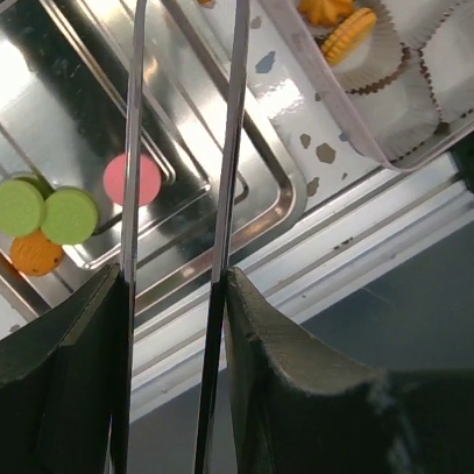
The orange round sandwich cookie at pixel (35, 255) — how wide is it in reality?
approx. 1.5 inches
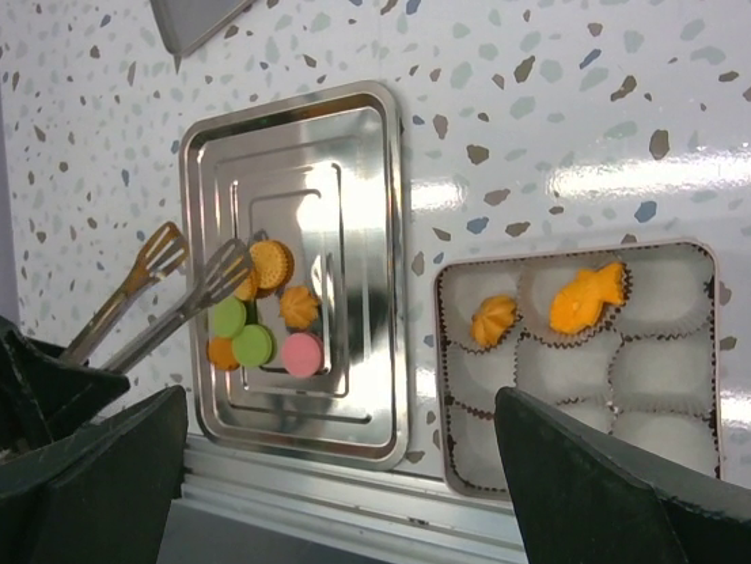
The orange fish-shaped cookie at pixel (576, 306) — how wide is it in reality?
approx. 1.2 inches
